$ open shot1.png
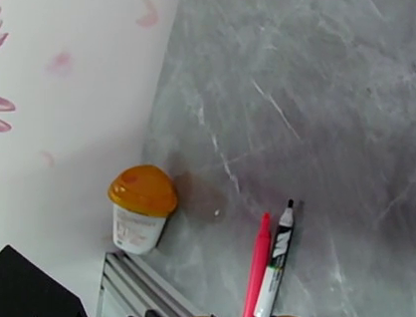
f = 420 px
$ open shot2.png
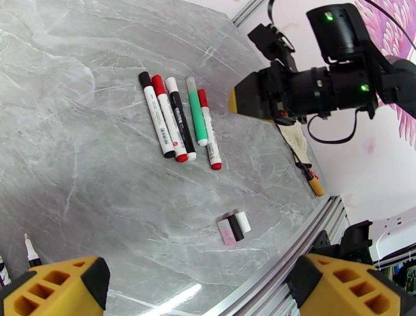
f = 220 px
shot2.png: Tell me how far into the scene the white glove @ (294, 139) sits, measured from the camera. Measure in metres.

0.507

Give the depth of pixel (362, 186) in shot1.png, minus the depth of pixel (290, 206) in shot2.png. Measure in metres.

-0.062

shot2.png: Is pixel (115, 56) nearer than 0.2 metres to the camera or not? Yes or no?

No.

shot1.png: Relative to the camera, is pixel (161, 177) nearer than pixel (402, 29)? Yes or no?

No.

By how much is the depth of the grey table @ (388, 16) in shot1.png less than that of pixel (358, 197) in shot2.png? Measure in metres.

0.209

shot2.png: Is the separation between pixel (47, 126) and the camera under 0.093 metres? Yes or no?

No.

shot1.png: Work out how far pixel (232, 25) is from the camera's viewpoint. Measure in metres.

0.560

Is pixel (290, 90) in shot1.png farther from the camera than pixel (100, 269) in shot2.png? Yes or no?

Yes.

